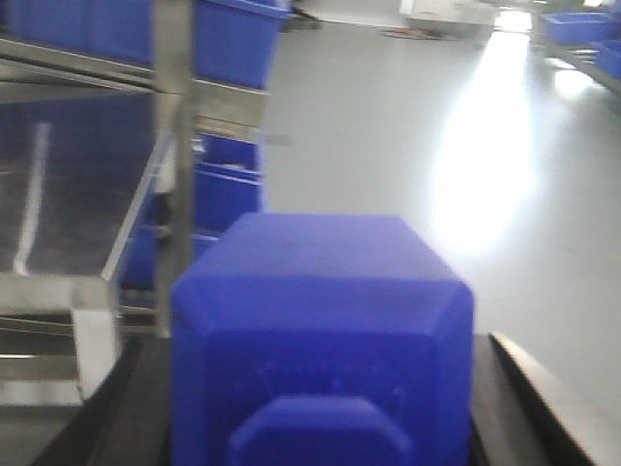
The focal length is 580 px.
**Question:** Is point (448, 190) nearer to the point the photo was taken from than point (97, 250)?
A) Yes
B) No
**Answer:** B)

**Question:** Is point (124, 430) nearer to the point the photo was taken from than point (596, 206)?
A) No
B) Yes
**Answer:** B)

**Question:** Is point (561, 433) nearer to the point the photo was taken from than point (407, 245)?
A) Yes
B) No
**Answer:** A)

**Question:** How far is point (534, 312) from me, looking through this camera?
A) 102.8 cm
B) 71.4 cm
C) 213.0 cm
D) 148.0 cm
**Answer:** C)

